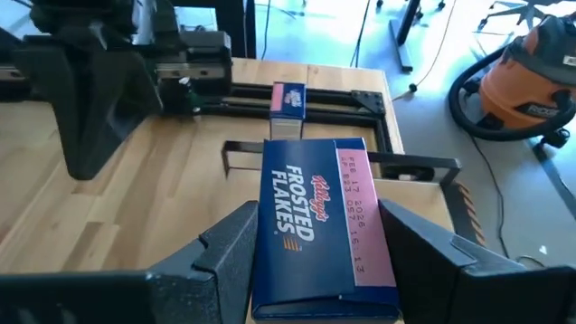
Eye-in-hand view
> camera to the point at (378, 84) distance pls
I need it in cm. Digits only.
60.8
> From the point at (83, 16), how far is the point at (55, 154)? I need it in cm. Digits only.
36.3
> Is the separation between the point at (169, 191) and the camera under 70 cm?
yes
